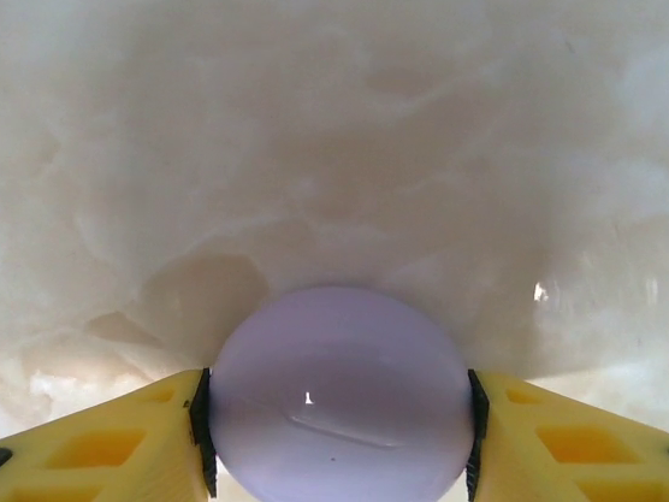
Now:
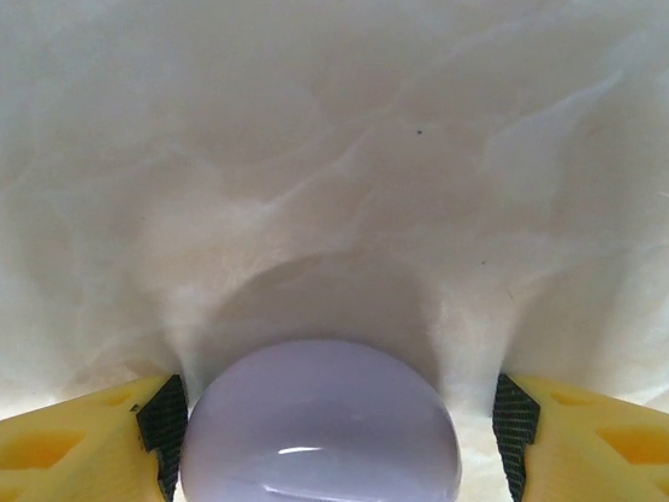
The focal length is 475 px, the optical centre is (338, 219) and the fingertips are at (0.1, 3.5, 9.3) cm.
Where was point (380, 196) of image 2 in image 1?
[517, 109]
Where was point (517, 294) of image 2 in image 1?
[624, 230]
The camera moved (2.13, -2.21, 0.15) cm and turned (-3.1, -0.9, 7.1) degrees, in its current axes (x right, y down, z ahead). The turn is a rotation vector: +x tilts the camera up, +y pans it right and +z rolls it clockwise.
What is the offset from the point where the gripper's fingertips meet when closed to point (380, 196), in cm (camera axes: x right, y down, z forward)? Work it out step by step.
Same point in image 1: (517, 109)
Lens distortion: small
Without the rotation = (517, 109) rotated by (3.1, 0.9, -7.1) degrees = (511, 59)
Parallax in y = 59 − 196 = -137 px
Pixels from centre = 59 − 219 = -160 px
Depth = (focal length × move down − pixels from centre × move ahead) ÷ parallax = (475 × (-2.21) − (-160) × 0.15) ÷ (-137) = (-1049.75 − (-24)) ÷ (-137) = -1025.75 ÷ (-137) = 7.5 cm
Right of the camera = (x − centre x) × depth ÷ focal length = (380 − 338) × 7.5 ÷ 475 = 0.7 cm
Down from the camera = (y − centre y) × depth ÷ focal length = (196 − 219) × 7.5 ÷ 475 = -0.4 cm
From the fingertips = (right, down, depth) − fingertips = (0.7, -0.4, 7.5) − (0.1, 3.5, 9.3) = (0.6, -3.9, -1.8) cm
If I closed now, would that point be between the fingertips? no
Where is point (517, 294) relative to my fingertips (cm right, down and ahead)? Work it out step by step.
Same point in image 1: (624, 230)
Lens distortion: small
Without the rotation = (624, 230) rotated by (3.1, 0.9, -7.1) degrees = (632, 168)
Parallax in y = 168 − 294 = -126 px
Pixels from centre = 168 − 219 = -51 px
Depth = (focal length × move down − pixels from centre × move ahead) ÷ parallax = (475 × (-2.21) − (-51) × 0.15) ÷ (-126) = (-1049.75 − (-7.65)) ÷ (-126) = -1042.1 ÷ (-126) = 8.3 cm
Right of the camera = (x − centre x) × depth ÷ focal length = (517 − 338) × 8.3 ÷ 475 = 3.1 cm
Down from the camera = (y − centre y) × depth ÷ focal length = (294 − 219) × 8.3 ÷ 475 = 1.3 cm
From the fingertips = (right, down, depth) − fingertips = (3.1, 1.3, 8.3) − (0.1, 3.5, 9.3) = (3.0, -2.2, -1.0) cm
If I closed now, would that point be between the fingertips? no
